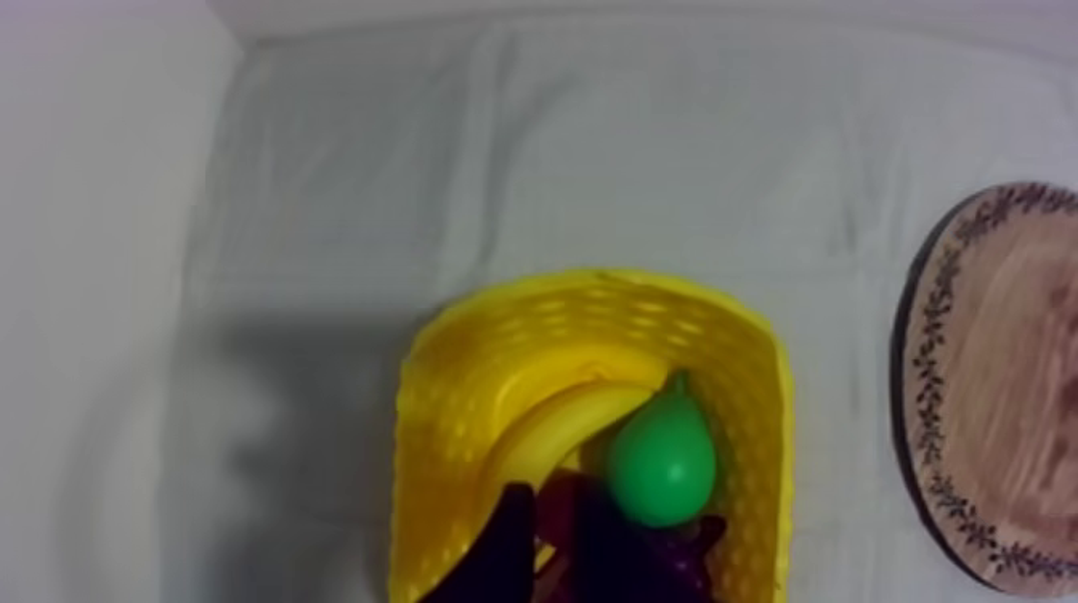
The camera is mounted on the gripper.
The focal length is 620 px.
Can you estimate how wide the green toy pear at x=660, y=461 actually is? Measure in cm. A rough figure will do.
6 cm
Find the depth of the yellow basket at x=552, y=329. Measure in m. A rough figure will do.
0.34 m
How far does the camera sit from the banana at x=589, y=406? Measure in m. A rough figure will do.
0.35 m
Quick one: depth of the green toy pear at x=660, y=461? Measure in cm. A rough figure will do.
32 cm
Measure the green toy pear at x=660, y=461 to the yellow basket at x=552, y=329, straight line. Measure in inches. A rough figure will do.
4 in
